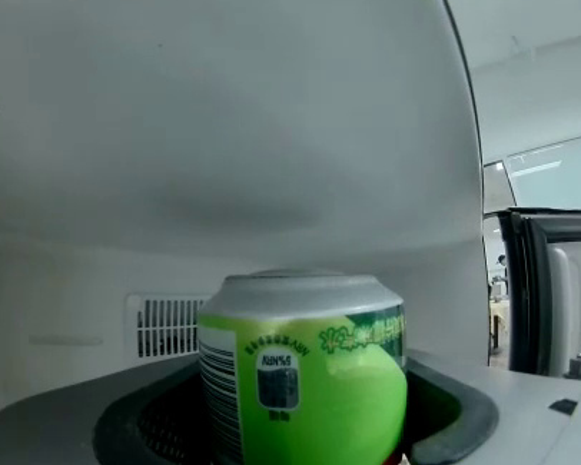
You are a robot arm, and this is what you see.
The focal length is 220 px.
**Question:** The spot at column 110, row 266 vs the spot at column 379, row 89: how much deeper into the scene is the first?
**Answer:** Approx. 4.2 inches.

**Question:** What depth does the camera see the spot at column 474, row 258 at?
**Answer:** Approx. 6.5 inches.

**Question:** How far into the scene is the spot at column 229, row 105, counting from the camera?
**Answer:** Approx. 1.4 inches.

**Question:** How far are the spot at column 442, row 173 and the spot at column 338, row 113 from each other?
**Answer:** Approx. 1.7 inches.

